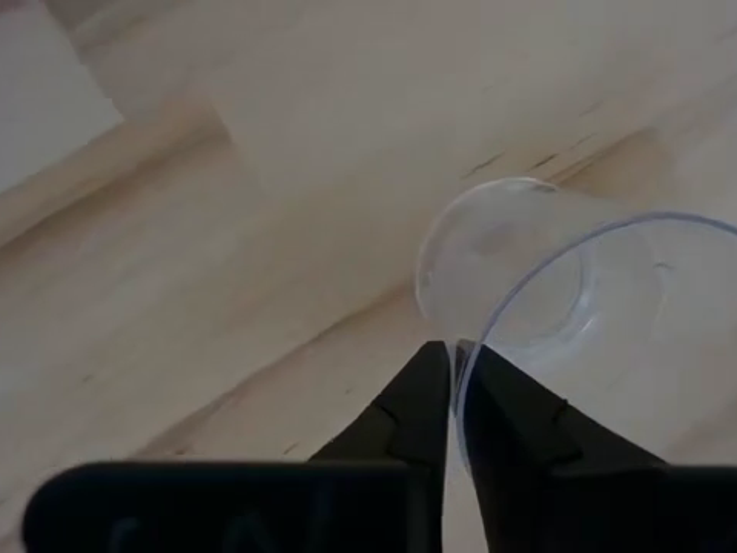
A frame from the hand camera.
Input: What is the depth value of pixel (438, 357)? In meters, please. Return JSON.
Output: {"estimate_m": 0.094}
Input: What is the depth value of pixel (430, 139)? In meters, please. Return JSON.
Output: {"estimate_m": 0.177}
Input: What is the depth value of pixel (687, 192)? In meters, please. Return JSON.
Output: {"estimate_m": 0.190}
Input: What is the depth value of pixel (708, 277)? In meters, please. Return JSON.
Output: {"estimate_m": 0.196}
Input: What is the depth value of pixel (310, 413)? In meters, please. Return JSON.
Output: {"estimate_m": 0.187}
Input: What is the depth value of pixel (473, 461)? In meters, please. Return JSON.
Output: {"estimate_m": 0.089}
